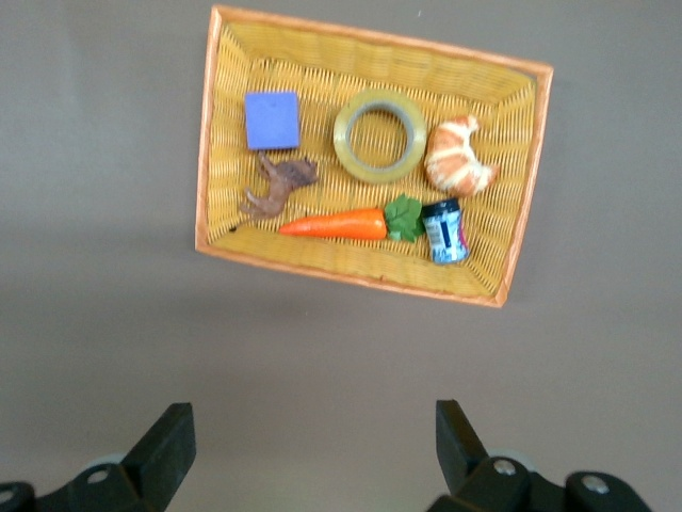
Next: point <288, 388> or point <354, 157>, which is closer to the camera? point <354, 157>
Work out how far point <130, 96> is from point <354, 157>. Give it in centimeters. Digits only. 30.9
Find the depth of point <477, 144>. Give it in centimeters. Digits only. 53.1
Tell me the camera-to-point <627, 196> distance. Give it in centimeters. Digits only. 53.8
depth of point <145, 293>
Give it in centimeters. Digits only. 57.9
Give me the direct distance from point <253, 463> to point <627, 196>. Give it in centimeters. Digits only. 64.6
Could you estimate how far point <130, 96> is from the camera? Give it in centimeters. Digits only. 53.8
